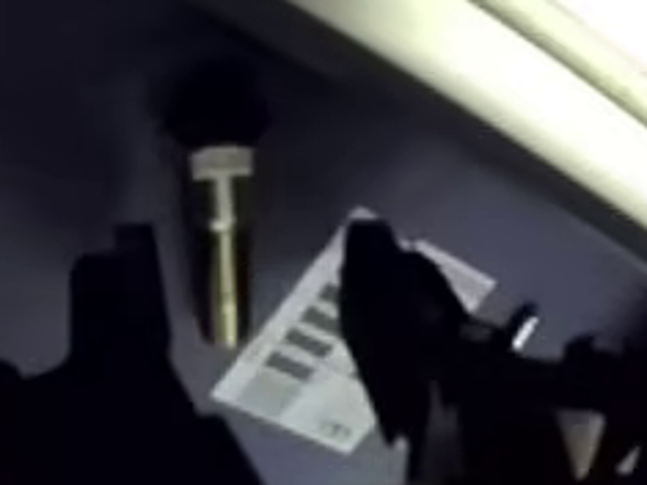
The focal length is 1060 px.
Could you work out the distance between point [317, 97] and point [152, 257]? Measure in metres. Roughly 0.042 m
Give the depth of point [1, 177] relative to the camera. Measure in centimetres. Roughly 17.9 cm
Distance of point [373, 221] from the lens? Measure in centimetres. Roughly 19.0 cm
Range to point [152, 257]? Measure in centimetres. Roughly 16.3 cm
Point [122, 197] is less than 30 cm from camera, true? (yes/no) Yes
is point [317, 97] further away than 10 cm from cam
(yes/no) Yes
